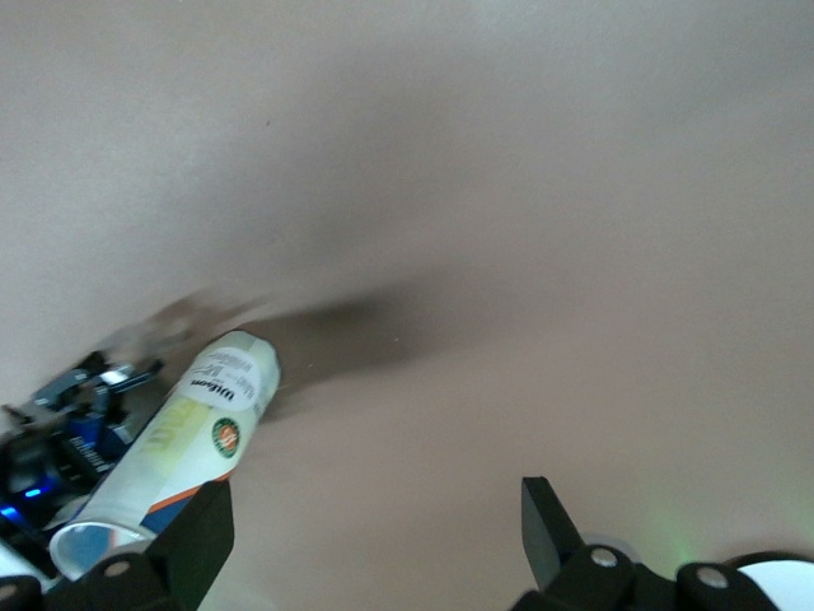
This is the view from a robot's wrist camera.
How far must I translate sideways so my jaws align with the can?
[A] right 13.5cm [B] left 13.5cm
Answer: B
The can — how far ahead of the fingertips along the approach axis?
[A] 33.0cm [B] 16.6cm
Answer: B
